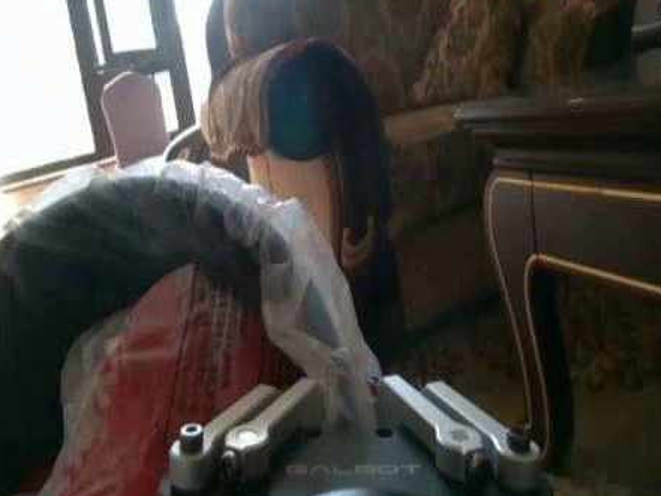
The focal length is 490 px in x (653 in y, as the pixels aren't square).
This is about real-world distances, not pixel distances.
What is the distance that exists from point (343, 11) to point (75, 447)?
1.72 meters

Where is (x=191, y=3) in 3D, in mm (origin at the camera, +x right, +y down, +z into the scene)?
(-1056, -1383, 3574)

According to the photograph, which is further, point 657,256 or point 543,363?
point 543,363

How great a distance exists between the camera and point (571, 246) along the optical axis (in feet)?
2.46

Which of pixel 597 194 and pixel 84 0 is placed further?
pixel 84 0

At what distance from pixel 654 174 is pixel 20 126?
12.192 ft

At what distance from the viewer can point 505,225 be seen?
0.87 metres

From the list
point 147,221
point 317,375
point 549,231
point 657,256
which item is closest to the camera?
point 317,375

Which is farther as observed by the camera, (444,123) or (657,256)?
(444,123)

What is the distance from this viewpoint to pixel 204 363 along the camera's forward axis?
0.794 feet

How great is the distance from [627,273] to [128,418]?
2.180ft

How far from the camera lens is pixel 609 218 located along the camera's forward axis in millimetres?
679

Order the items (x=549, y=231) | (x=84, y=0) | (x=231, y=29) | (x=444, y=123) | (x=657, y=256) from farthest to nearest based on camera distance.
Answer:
(x=84, y=0), (x=231, y=29), (x=444, y=123), (x=549, y=231), (x=657, y=256)

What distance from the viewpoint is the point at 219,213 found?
0.27 m

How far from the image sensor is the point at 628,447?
93.1cm

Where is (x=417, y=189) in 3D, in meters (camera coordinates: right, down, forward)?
(0.223, -0.115, 1.277)

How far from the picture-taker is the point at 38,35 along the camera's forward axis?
10.623 ft

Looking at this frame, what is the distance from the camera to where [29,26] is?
3.21 meters

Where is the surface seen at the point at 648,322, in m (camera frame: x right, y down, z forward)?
(0.799, 0.140, 1.266)

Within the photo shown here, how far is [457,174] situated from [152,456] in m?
1.19

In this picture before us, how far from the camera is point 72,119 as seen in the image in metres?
3.38

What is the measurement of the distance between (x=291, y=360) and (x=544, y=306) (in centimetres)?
72.3

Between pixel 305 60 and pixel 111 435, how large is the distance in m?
1.00
